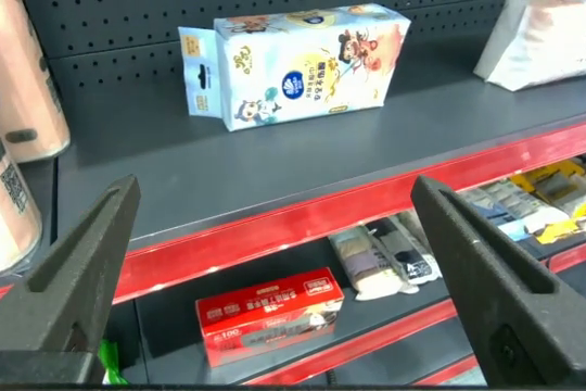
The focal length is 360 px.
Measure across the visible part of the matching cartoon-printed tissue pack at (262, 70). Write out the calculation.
Physical size ≈ 24.5 cm
Edges: (185, 78), (396, 58)
Size in pixels = √((396 − 185)² + (78 − 58)²) = 212 px
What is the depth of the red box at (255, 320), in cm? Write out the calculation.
Physical size ≈ 23.6 cm
Edges: (201, 334), (343, 298)
Size in pixels = √((343 − 201)² + (334 − 298)²) = 146 px
Depth = focal length × physical size ÷ size in pixels = 360 × 23.6 ÷ 146 = 58.2 cm
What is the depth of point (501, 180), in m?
0.908
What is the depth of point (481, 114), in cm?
43.9
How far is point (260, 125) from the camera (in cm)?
41.8
